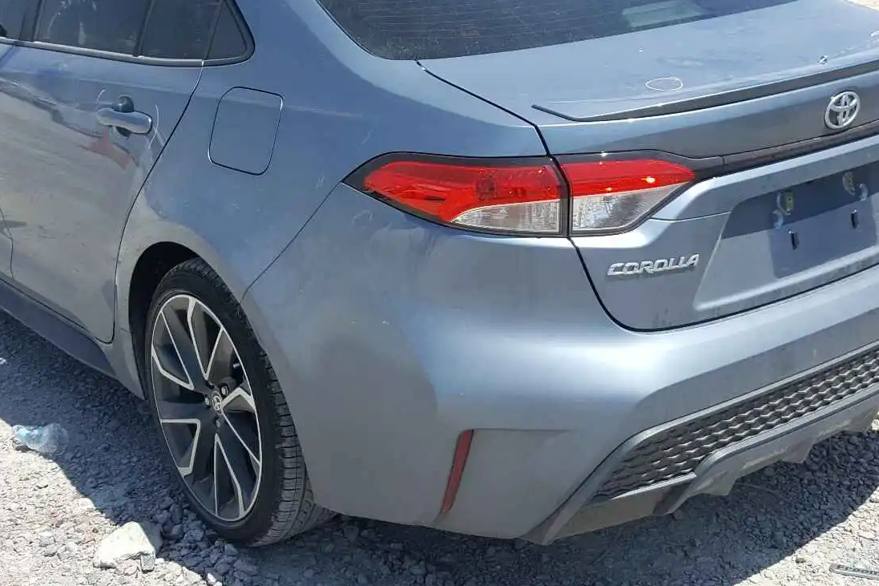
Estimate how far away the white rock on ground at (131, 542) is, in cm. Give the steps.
Edge pixels: (98, 546), (160, 546)
Actual span ≈ 16.4 cm
Apparent span = 160 − 98 = 62 px
Focal length ≈ 1240 px
Distance from the camera = focal length × actual span ÷ apparent span = 1240 × 16.4 ÷ 62 = 328.0 cm
